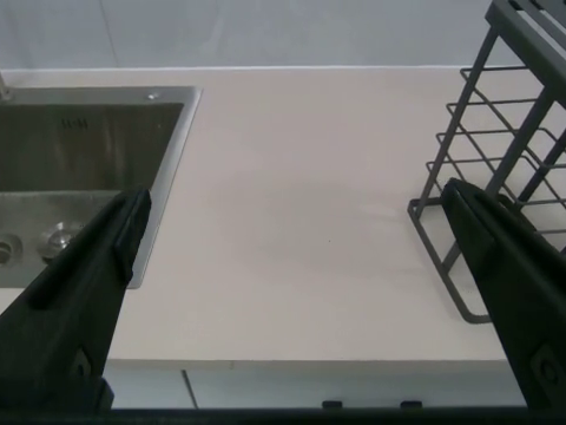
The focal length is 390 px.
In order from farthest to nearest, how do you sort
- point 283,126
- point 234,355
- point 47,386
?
point 283,126, point 234,355, point 47,386

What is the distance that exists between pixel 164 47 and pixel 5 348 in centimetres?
71.5

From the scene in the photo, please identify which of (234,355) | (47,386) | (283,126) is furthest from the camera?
(283,126)

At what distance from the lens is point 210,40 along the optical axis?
686 mm

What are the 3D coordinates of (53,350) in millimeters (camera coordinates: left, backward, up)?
(42, -69, -25)

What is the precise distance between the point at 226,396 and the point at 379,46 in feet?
2.10

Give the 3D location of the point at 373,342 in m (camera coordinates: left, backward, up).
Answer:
(-0.074, -0.317, -0.107)

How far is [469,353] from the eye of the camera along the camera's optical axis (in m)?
0.31

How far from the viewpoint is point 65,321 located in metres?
0.07

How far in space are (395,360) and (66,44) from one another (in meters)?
0.73

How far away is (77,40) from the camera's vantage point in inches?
26.31

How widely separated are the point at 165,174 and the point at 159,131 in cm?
18.2

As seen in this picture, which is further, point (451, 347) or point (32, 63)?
point (32, 63)

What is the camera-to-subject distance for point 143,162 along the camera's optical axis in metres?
0.64

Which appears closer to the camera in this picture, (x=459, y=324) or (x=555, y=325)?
(x=555, y=325)

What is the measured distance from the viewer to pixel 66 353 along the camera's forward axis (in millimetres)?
73

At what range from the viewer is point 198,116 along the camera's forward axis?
1.893 ft

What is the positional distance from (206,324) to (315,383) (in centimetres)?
11.5

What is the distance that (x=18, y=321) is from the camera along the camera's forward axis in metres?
0.07

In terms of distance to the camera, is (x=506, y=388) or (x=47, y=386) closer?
(x=47, y=386)

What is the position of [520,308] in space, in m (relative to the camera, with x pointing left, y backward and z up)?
(-0.057, -0.094, -0.023)

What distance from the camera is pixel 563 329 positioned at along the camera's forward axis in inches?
3.12

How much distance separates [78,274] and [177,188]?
37.6 centimetres
